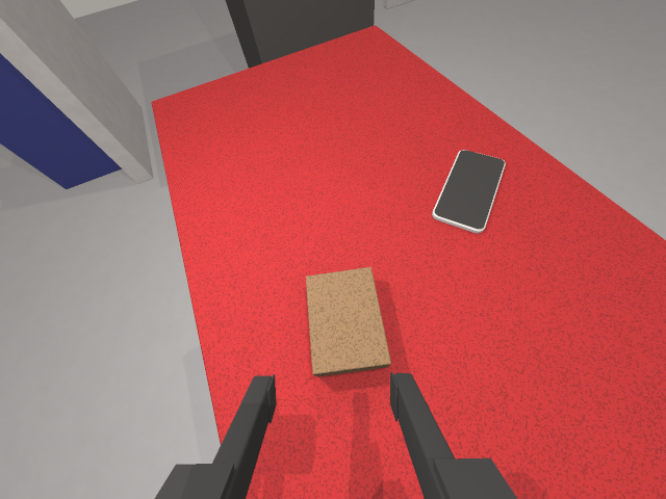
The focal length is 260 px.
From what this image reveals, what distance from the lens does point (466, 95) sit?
50.3 centimetres

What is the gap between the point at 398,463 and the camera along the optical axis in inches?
9.82

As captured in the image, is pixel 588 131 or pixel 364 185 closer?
pixel 364 185

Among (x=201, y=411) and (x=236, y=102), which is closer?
(x=236, y=102)

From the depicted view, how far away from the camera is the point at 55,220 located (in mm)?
1494

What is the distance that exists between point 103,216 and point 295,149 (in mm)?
1574

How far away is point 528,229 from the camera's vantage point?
0.355 metres

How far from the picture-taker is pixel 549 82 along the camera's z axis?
1.684 metres

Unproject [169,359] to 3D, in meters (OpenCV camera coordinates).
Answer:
(-0.662, 0.443, 1.066)

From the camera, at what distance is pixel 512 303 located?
1.018ft

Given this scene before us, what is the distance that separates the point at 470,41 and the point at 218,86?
7.460ft

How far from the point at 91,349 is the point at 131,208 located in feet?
2.500

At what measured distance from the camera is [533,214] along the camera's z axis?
14.36 inches

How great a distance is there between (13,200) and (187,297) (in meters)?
1.459

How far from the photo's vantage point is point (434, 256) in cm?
34.8

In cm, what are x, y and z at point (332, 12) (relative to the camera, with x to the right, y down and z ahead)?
(-0.2, -98.0, 109.3)

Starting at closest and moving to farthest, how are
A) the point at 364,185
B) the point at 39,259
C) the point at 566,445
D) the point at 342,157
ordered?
the point at 566,445, the point at 364,185, the point at 342,157, the point at 39,259
